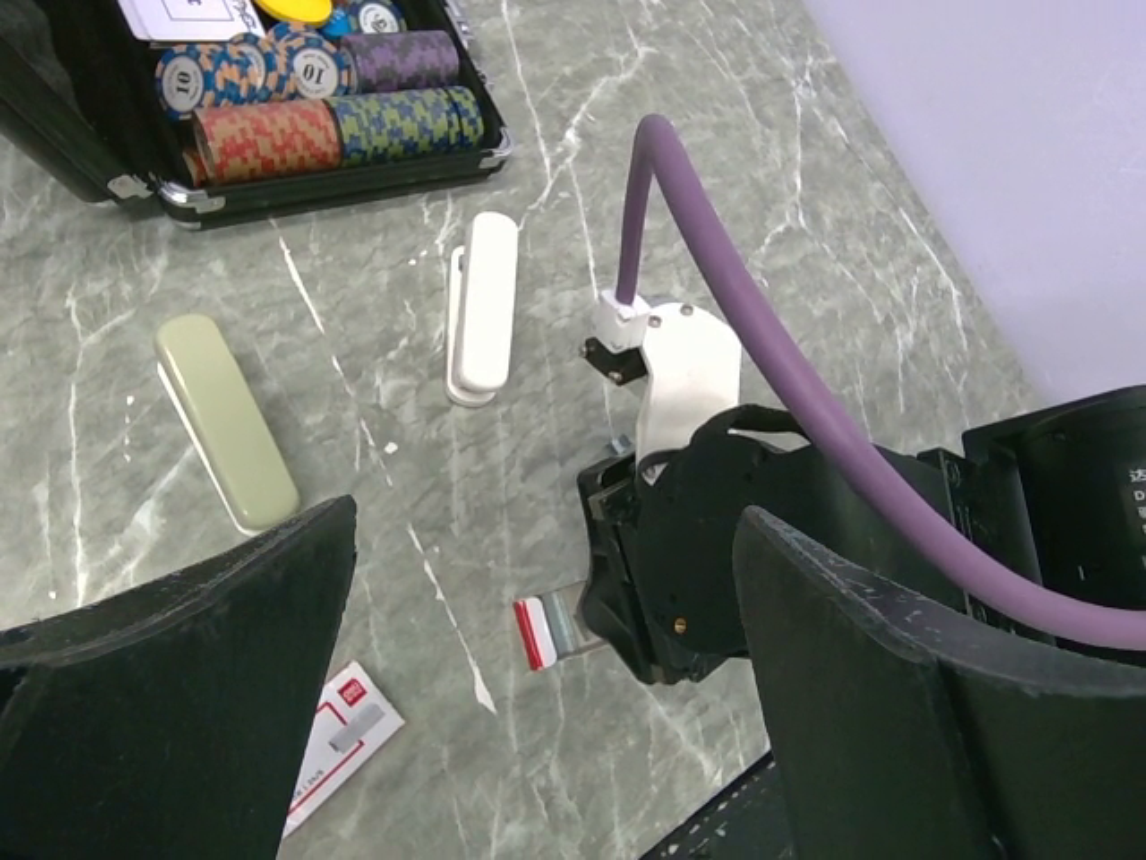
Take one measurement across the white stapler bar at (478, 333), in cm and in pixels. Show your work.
True size ≈ 11.1 cm
Endpoints: (475, 406), (485, 211)
Size in pixels = √((485 − 475)² + (406 − 211)²) = 195 px
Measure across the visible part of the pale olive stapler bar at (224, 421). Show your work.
True size ≈ 3.2 cm
Endpoints: (192, 438), (257, 405)
Size in pixels = √((257 − 192)² + (438 − 405)²) = 73 px
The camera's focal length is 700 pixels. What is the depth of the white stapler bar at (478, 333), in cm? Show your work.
Distance from the camera = focal length × true size / size in pixels = 700 × 11.1 / 195 = 39.8 cm
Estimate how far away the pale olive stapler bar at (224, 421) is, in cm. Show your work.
Distance from the camera = focal length × true size / size in pixels = 700 × 3.2 / 73 = 30.7 cm
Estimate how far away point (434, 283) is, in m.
0.432
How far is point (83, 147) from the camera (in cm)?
29.1
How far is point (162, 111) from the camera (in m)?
0.360
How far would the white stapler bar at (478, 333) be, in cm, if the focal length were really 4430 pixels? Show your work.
Distance from the camera = focal length × true size / size in pixels = 4430 × 11.1 / 195 = 252.2 cm
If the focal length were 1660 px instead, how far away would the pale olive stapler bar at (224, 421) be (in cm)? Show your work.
Distance from the camera = focal length × true size / size in pixels = 1660 × 3.2 / 73 = 72.8 cm
